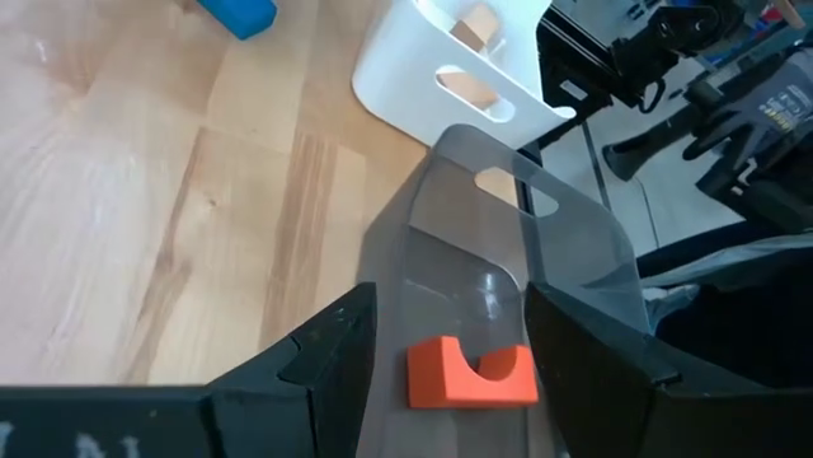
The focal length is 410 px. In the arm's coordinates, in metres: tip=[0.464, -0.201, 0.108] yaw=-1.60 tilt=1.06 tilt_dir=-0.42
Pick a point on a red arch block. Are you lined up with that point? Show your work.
Red arch block: at (470, 377)
Spot straight below the gripper: (302, 382)
Error right in the image: about 0.066 m
Error up in the image: about 0.005 m
Image right, in the arm's axes = (cos(yaw), sin(yaw)) = (cos(-1.60), sin(-1.60)) = (-0.029, -1.000)
Image up, in the arm's axes = (-sin(yaw), cos(yaw)) = (1.000, -0.029)
Move = error right * image right + error up * image up = 0.066 * (-0.029, -1.000) + 0.005 * (1.000, -0.029) = (0.003, -0.066) m
New position = tip + move = (0.464, -0.201) + (0.003, -0.066) = (0.467, -0.267) m
Distance to move = sqrt(0.003^2 + (-0.066)^2) = 0.066 m
Lined up (within 0.02 m)? 0.066 >= 0.02, so no
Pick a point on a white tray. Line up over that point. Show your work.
White tray: at (419, 57)
Spot straight below the gripper: (302, 382)
Error right in the image: about 0.016 m
Error up in the image: about 0.167 m
Image right, in the arm's axes = (cos(yaw), sin(yaw)) = (cos(-1.60), sin(-1.60)) = (-0.029, -1.000)
Image up, in the arm's axes = (-sin(yaw), cos(yaw)) = (1.000, -0.029)
Move = error right * image right + error up * image up = 0.016 * (-0.029, -1.000) + 0.167 * (1.000, -0.029) = (0.167, -0.021) m
New position = tip + move = (0.464, -0.201) + (0.167, -0.021) = (0.631, -0.222) m
Distance to move = sqrt(0.167^2 + (-0.021)^2) = 0.168 m
Lined up before the move (within 0.02 m)? 0.168 >= 0.02, so no
